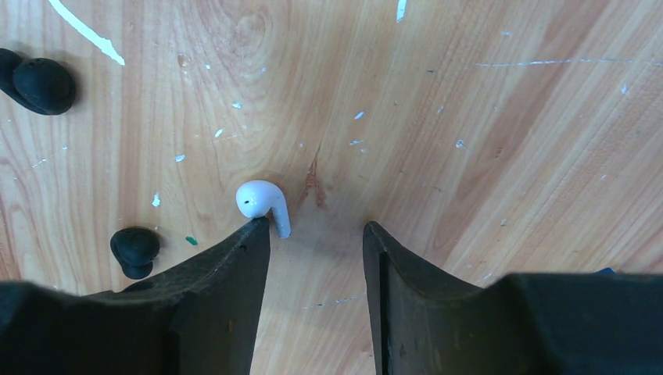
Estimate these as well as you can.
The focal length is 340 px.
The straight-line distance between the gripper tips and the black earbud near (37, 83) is 11.0cm.
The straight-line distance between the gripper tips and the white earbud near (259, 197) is 2.8cm.
